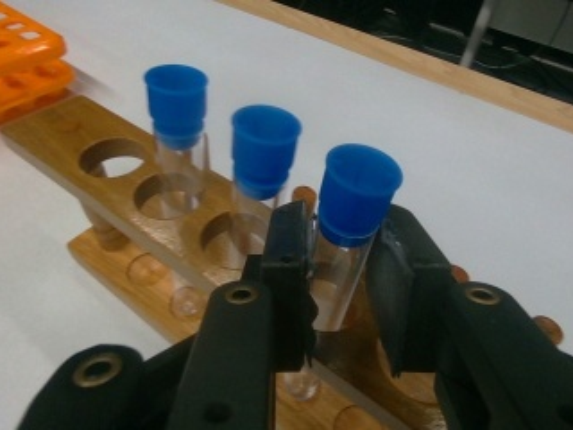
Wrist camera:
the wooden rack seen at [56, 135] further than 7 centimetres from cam Yes.
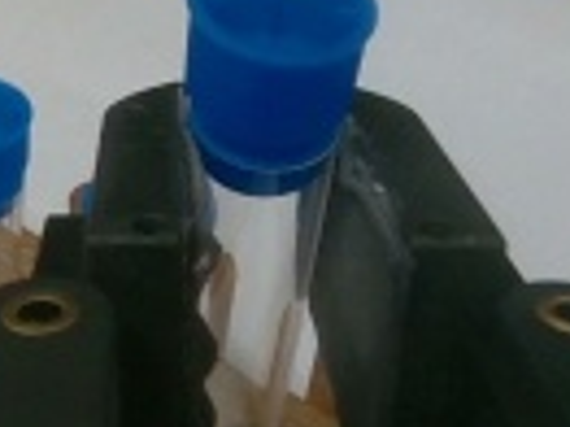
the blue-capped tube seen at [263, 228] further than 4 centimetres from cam Yes.
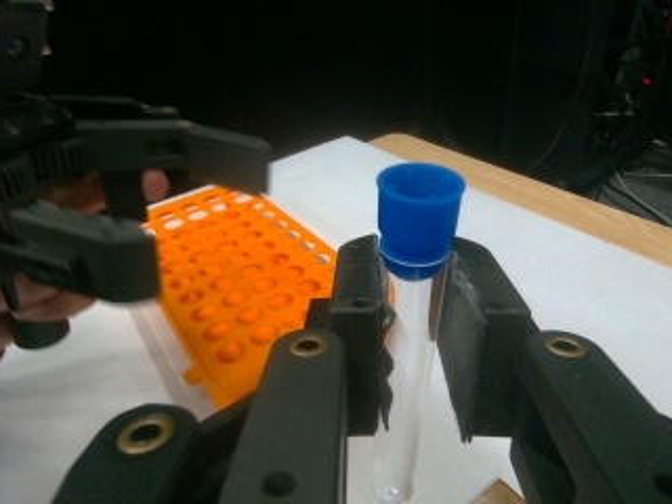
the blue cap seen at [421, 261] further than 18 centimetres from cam No.
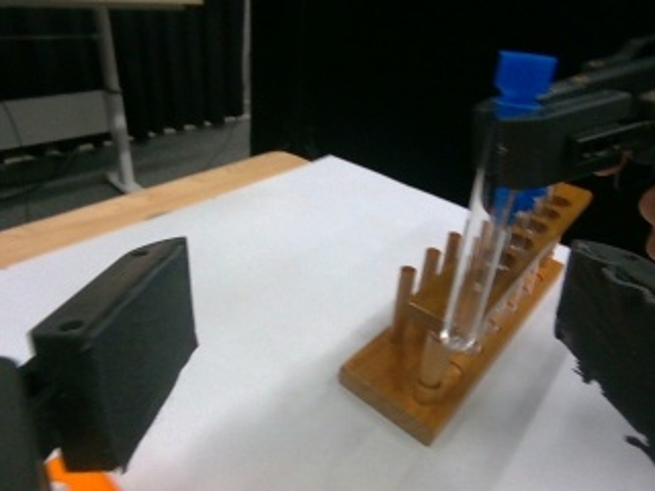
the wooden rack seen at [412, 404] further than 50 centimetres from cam No.
